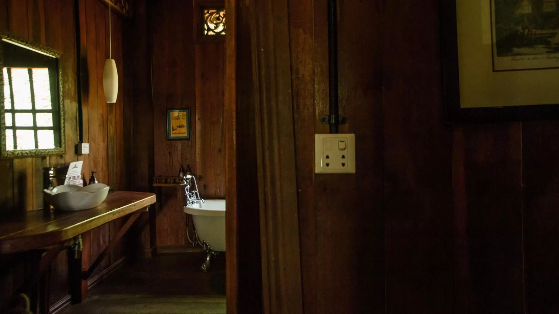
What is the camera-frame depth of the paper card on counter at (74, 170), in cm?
195.7
